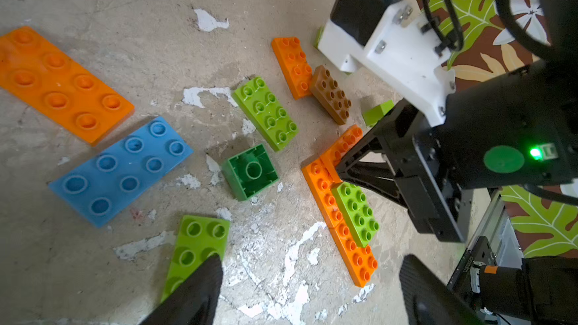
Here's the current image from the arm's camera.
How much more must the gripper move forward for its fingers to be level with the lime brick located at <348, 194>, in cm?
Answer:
11.5 cm
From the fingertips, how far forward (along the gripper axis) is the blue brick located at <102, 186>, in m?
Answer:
0.040 m
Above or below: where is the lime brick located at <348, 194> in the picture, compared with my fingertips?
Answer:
Above
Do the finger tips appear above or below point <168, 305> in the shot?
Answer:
Above
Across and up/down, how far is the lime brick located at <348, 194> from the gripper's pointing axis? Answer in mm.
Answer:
35 mm right; 57 mm down
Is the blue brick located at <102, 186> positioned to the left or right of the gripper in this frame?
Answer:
Left
